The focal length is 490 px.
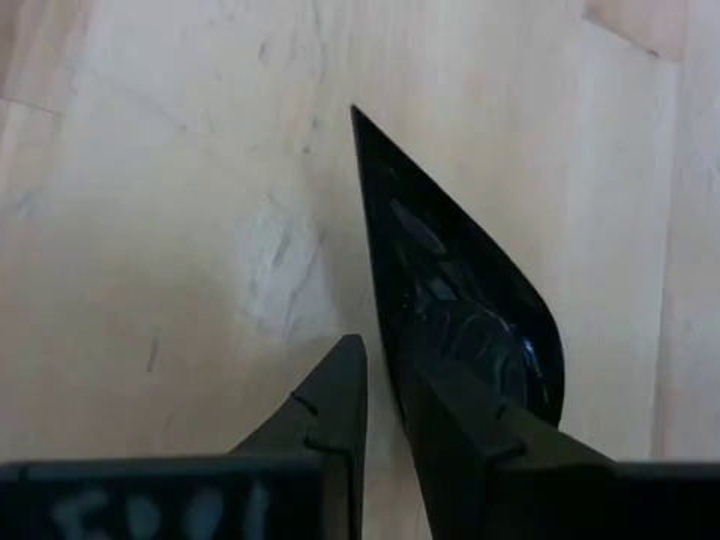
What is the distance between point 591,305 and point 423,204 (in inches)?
2.67

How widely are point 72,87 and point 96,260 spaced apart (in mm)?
37

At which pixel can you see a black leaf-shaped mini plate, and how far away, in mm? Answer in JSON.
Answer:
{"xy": [464, 300], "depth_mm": 118}

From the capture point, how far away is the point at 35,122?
98 millimetres

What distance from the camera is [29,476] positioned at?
3.4 cm

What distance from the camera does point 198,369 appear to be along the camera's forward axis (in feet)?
0.35

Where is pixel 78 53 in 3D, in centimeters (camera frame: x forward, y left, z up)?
(10.2, 6.1, 4.7)

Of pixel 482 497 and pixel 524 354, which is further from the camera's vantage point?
pixel 524 354

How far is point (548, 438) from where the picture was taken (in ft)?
0.21

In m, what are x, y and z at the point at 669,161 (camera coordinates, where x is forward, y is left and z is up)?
(0.164, -0.103, 0.036)

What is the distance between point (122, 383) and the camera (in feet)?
0.33

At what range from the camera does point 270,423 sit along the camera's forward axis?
66 mm

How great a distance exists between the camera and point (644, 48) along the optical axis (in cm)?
16.4

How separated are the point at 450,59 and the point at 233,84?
0.06 m

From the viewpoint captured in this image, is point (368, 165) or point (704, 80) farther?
point (704, 80)

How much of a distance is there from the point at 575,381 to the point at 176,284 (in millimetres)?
113

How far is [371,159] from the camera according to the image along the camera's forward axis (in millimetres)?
114

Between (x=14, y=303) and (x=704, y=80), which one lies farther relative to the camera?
(x=704, y=80)
